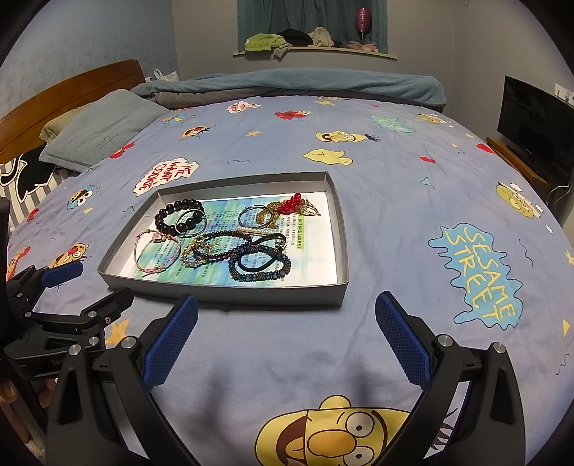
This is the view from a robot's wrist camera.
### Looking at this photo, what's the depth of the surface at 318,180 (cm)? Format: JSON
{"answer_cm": 31.6}

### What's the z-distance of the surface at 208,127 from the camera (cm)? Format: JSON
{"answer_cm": 68.0}

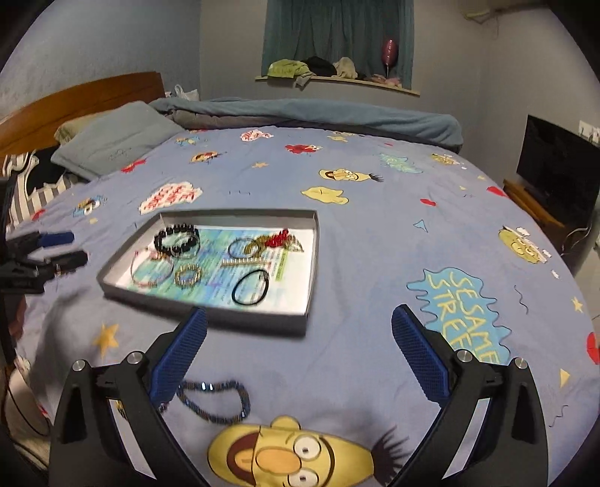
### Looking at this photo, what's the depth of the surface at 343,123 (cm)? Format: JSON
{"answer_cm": 102.2}

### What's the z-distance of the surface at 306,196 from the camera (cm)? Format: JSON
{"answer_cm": 45.9}

